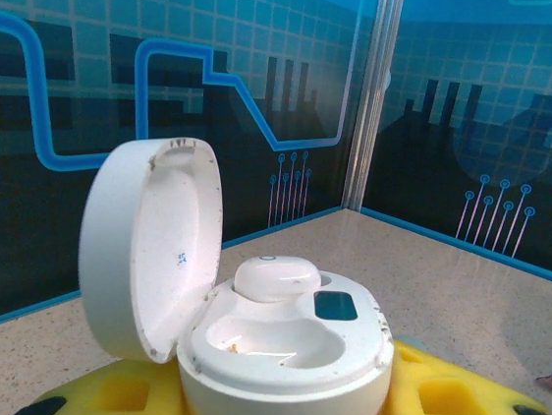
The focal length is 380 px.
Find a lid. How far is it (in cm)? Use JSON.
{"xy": [151, 226], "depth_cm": 7.7}
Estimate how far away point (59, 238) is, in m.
0.45
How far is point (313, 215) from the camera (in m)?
0.85
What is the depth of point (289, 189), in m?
0.77
